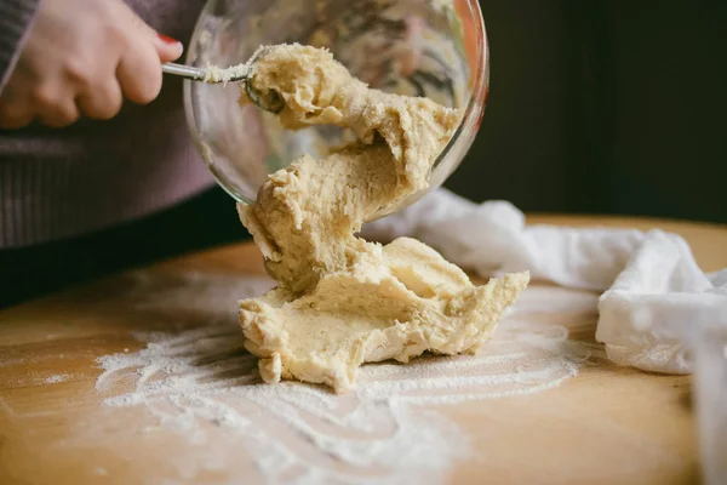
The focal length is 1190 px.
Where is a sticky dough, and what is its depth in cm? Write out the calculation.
Location: (325, 244)
Endpoints: (322, 50), (373, 360)
Apparent size = √((373 - 322)² + (360 - 50)²) = 314 px
Actual size ≈ 22.9 cm
Distance from the camera = focal length × actual size / apparent size = 1190 × 22.9 / 314 = 86.8 cm
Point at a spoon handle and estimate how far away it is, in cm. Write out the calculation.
Location: (184, 72)
Endpoints: (161, 66), (206, 76)
Apparent size = √((206 - 161)² + (76 - 66)²) = 46 px
Actual size ≈ 3.4 cm
Distance from the camera = focal length × actual size / apparent size = 1190 × 3.4 / 46 = 88.0 cm
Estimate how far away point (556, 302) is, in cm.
97.9
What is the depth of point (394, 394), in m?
0.80
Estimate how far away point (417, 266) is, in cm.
90.8
